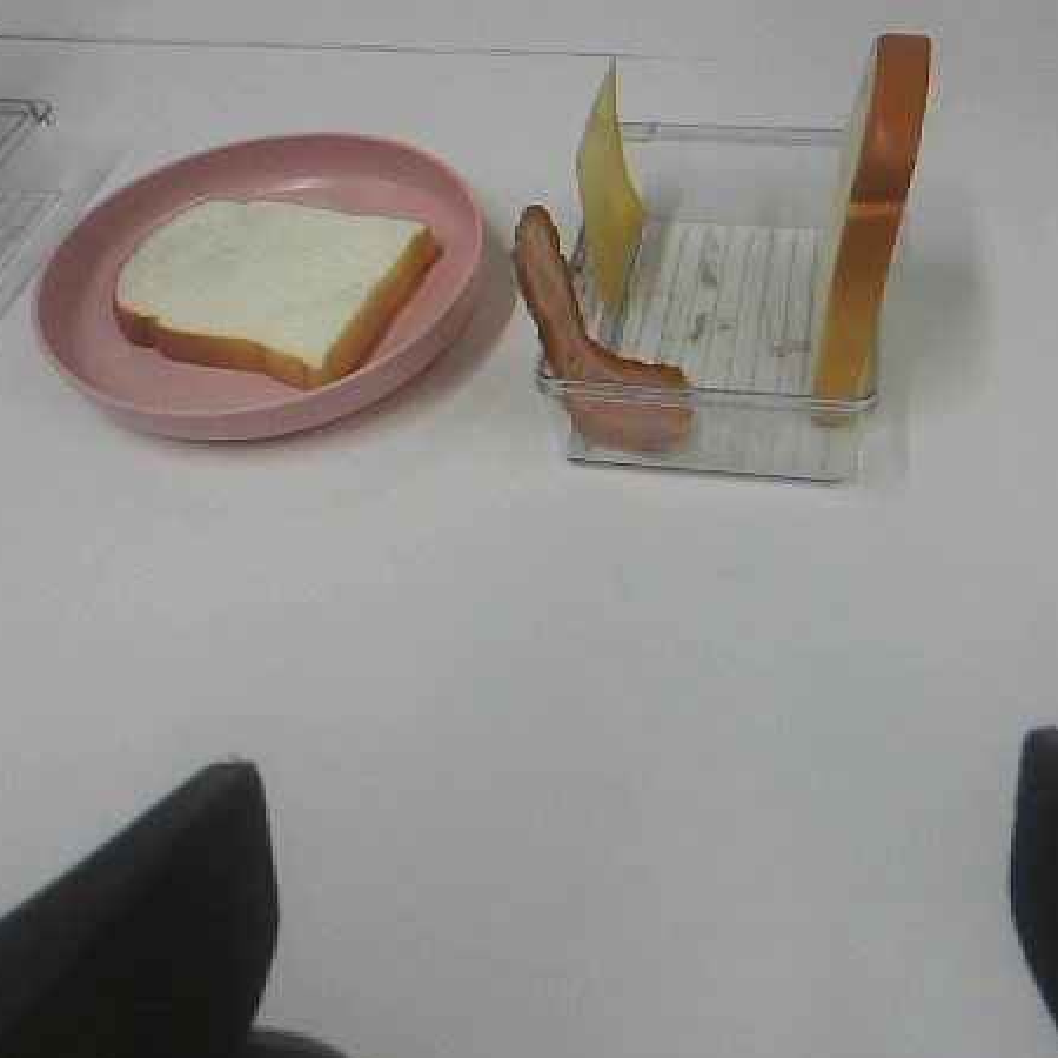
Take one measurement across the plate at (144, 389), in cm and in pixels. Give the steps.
Actual size ≈ 19.9 cm
Opposite edges: (40, 337), (481, 239)
Size in pixels = √((481 - 40)² + (337 - 239)²) = 452 px
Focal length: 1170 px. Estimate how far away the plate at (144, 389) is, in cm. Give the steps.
Distance = focal length · actual size / size in pixels = 1170 · 19.9 / 452 = 51.5 cm
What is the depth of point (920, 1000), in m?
0.342
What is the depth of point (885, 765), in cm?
39.2
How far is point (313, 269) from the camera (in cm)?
54.2
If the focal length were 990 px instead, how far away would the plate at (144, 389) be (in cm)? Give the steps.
Distance = focal length · actual size / size in pixels = 990 · 19.9 / 452 = 43.6 cm
